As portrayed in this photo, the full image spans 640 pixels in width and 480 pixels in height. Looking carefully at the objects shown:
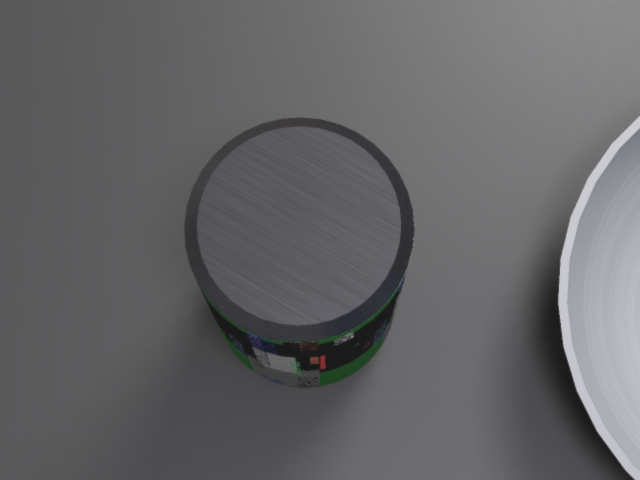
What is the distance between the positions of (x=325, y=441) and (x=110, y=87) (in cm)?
15.8

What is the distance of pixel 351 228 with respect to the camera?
38.7 cm

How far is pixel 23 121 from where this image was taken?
20.57 inches

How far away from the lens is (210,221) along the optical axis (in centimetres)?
38.8

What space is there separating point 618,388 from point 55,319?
0.674ft

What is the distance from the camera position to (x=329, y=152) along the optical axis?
392mm

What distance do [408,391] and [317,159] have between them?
0.449 feet

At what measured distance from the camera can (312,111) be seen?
0.523 meters

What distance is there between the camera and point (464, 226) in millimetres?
513

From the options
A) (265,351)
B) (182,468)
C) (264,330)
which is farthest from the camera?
(182,468)

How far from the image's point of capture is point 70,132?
20.53 inches

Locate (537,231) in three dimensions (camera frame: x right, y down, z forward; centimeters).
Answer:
(8.1, -0.3, 51.2)

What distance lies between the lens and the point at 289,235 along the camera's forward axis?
387mm

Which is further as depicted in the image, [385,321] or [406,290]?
[406,290]

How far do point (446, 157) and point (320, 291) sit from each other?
150 millimetres

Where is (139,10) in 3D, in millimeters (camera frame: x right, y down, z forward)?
(-70, -89, 532)

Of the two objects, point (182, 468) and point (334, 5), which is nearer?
point (182, 468)
